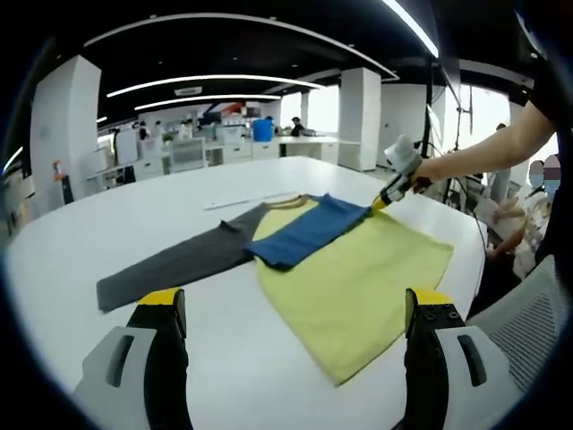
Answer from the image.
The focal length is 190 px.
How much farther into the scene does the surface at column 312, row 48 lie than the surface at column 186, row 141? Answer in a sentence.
Along the depth axis, the surface at column 312, row 48 lies beyond the surface at column 186, row 141 by 109 centimeters.
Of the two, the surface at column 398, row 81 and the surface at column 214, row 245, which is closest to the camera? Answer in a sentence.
Of the surface at column 398, row 81 and the surface at column 214, row 245, the one in front from the camera's view is the surface at column 214, row 245.
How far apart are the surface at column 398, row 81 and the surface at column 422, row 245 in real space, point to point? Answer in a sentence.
Measured point to point, the surface at column 398, row 81 and the surface at column 422, row 245 are 567 centimeters apart.
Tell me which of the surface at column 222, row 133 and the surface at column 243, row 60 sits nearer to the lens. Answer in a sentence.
Between the surface at column 222, row 133 and the surface at column 243, row 60, the lens is nearest to the surface at column 222, row 133.
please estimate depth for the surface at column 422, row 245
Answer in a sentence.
The estimated depth of the surface at column 422, row 245 from the camera is 34 centimeters.
